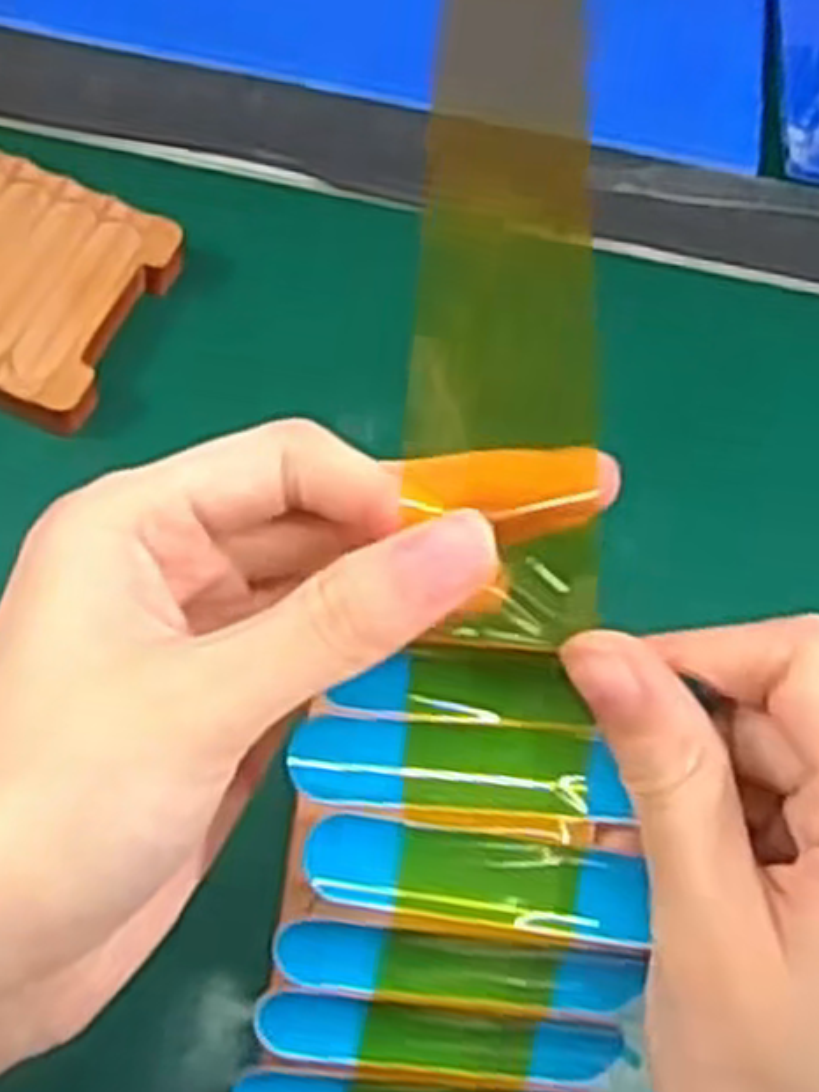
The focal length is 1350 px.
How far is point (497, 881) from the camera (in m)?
0.213
